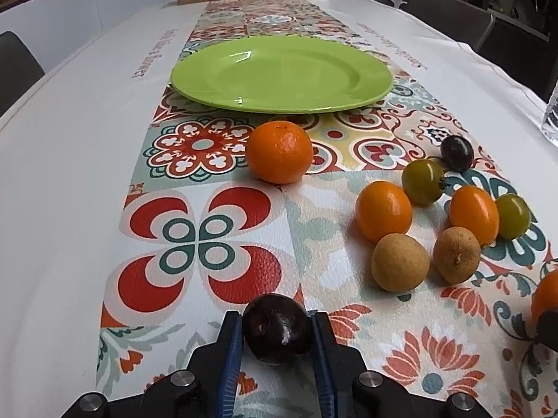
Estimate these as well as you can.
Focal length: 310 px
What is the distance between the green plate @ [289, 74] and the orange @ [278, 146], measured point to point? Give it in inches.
About 7 inches, straight-line.
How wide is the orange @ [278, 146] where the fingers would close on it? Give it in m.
I'd say 0.04 meters.
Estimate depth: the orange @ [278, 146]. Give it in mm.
The camera is 165 millimeters from the orange @ [278, 146].
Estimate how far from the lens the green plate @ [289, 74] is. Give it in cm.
Around 29 centimeters.
